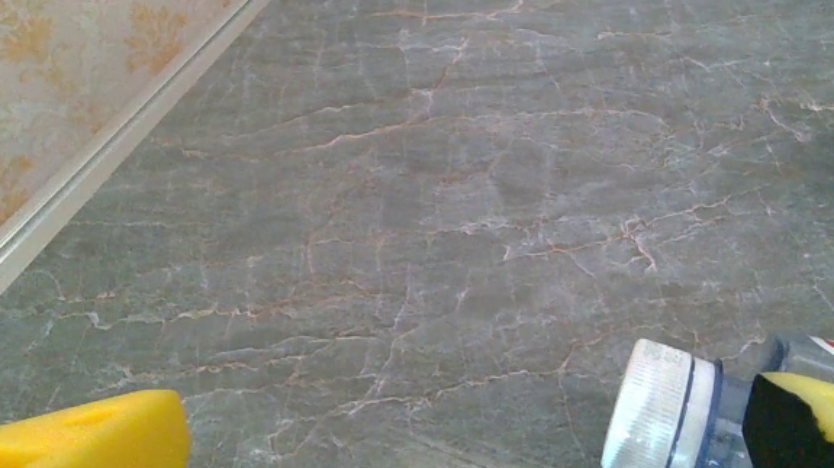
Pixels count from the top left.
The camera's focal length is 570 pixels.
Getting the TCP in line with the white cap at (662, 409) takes 0.04 meters right and 0.02 meters down.
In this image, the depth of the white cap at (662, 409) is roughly 0.12 meters.
